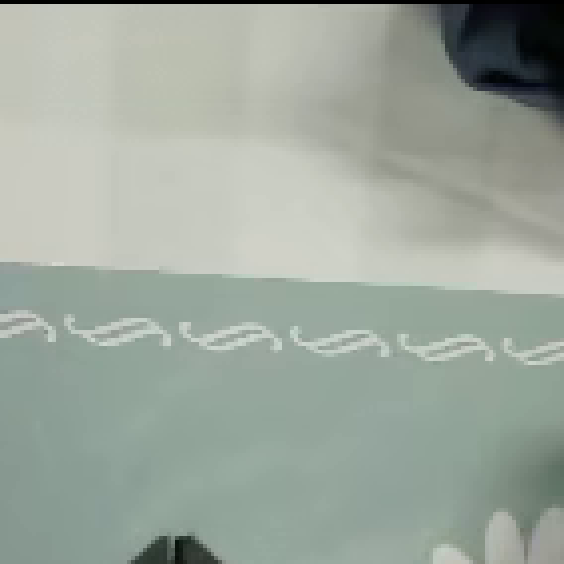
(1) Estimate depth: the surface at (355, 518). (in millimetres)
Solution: Somewhere near 324 millimetres.
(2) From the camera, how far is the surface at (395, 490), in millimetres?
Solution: 326 millimetres or so.
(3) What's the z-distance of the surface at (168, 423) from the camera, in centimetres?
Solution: About 30.1 centimetres.
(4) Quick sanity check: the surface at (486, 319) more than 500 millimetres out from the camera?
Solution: no
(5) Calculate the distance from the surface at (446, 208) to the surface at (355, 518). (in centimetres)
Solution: The distance is about 11.2 centimetres.
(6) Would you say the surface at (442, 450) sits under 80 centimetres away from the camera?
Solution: yes
